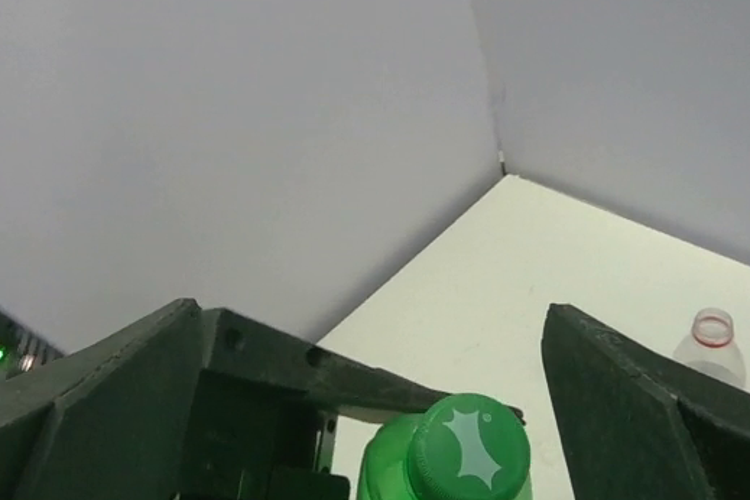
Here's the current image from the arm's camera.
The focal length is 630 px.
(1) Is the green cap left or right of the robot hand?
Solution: Right
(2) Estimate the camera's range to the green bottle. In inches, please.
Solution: About 5.9 inches
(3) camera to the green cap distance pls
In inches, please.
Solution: About 6.1 inches
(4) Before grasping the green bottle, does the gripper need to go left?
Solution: No
